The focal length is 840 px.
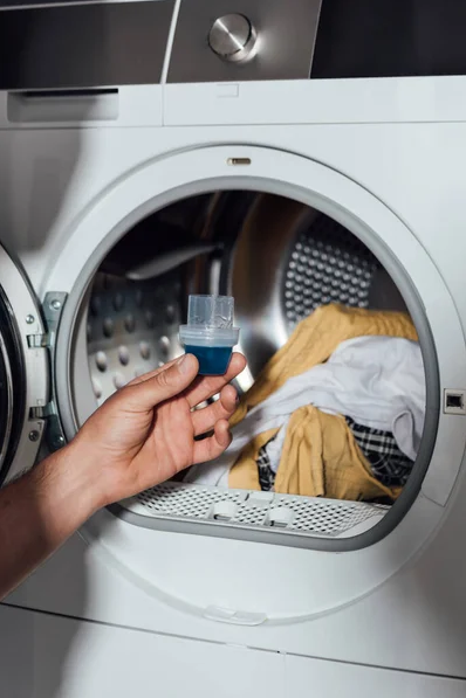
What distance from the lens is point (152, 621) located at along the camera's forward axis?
3.45 ft

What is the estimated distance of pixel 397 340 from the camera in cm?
124

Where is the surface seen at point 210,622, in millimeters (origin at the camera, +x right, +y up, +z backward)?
(-28, -336, -1028)

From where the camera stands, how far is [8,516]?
2.92 feet

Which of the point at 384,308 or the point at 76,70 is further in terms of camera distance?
the point at 384,308

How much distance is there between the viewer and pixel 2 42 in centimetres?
109

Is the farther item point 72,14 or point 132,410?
point 72,14

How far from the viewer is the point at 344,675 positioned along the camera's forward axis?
99 cm

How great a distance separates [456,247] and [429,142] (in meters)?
0.12

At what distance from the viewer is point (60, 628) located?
1.10 m

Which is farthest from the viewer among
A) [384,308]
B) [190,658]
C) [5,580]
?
[384,308]

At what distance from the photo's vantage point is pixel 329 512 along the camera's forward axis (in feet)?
3.49

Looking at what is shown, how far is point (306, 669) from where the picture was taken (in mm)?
999

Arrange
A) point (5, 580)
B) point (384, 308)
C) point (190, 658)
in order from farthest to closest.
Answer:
1. point (384, 308)
2. point (190, 658)
3. point (5, 580)

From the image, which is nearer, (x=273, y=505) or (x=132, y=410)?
(x=132, y=410)

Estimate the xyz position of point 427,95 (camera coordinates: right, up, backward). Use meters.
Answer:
(0.21, 0.27, -0.91)

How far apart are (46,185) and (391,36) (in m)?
0.46

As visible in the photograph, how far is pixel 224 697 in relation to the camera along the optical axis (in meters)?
1.04

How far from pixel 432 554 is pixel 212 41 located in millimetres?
648

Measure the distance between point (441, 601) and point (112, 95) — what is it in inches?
28.5

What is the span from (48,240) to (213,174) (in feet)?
0.78

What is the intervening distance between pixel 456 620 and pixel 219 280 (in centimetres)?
70

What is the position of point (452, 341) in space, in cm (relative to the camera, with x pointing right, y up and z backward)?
(24, 1, -91)
